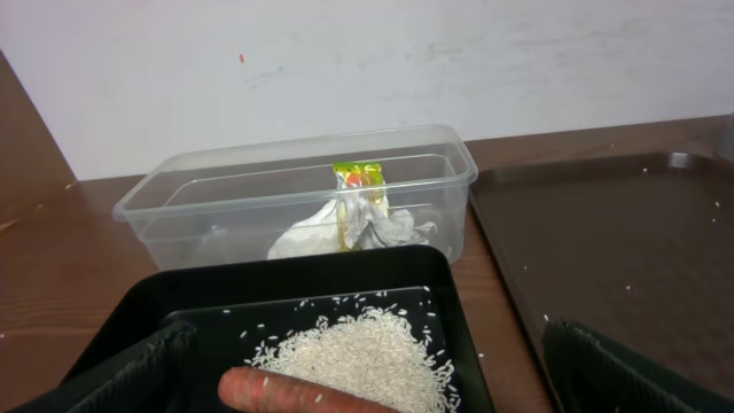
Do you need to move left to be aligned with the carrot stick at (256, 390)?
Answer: yes
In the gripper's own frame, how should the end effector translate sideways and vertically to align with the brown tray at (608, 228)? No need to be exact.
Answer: 24 centimetres to the right; 11 centimetres down
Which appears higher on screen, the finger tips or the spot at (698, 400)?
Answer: the finger tips
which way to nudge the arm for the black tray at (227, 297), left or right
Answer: left
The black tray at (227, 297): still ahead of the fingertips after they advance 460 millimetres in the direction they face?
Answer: no
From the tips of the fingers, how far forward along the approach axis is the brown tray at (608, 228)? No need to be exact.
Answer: approx. 26 centimetres
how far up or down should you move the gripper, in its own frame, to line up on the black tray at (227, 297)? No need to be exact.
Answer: 15 centimetres down
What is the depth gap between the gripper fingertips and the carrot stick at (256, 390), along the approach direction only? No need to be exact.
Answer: approx. 9 centimetres
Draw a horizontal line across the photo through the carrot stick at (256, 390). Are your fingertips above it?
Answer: yes
